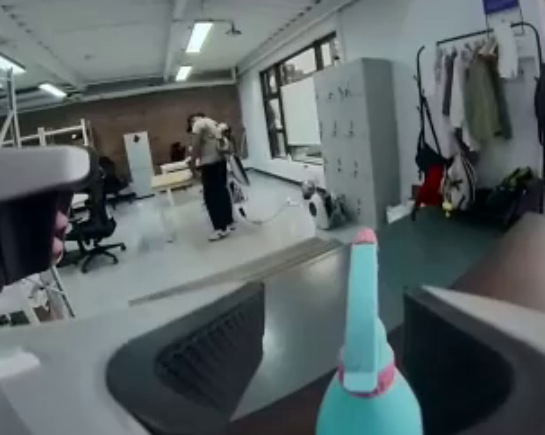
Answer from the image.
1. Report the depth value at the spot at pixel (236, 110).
600 cm.
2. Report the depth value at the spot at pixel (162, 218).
395 cm.
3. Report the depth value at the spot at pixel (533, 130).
130 cm.
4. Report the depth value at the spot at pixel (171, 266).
280 cm.
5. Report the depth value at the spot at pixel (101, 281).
268 cm.
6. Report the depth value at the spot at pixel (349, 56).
277 cm.
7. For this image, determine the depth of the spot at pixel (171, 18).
275 cm.
